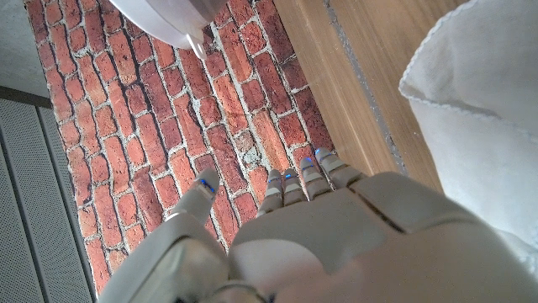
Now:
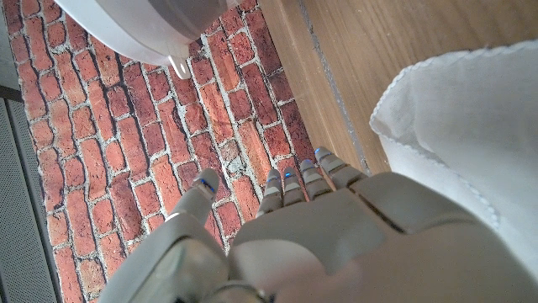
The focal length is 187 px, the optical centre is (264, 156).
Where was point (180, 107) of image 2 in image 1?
[194, 101]
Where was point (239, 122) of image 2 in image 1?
[253, 112]
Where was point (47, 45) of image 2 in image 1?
[70, 49]
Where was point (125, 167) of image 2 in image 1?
[145, 161]
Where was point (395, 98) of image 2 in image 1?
[430, 55]
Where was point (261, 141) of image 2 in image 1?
[276, 131]
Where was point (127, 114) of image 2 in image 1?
[145, 111]
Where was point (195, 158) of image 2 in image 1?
[211, 151]
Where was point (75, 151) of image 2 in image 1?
[99, 149]
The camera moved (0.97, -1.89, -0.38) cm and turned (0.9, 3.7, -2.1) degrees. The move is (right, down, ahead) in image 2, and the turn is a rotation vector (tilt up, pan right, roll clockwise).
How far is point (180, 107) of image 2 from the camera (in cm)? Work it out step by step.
Match in image 1: (194, 101)
Lens distortion: small
Corrected for the turn = (194, 101) rotated by (-0.9, -3.7, 2.1) degrees = (182, 100)
Parallax in y = 100 - 107 = -7 px, too small to triangulate
Depth: about 57.0 cm
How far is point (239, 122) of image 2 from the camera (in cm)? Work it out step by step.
Match in image 1: (253, 112)
Lens distortion: small
Corrected for the turn = (253, 112) rotated by (-0.9, -3.7, 2.1) degrees = (242, 114)
Parallax in y = 114 - 122 = -8 px, too small to triangulate
Depth: about 55.5 cm
